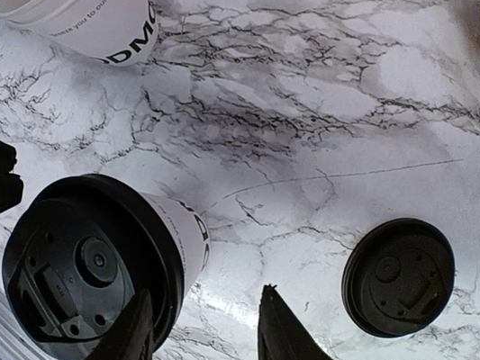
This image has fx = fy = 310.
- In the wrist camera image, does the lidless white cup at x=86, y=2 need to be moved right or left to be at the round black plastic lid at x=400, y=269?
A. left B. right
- B. right
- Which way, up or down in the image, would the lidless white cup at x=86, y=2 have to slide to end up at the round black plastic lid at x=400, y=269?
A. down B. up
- A. down
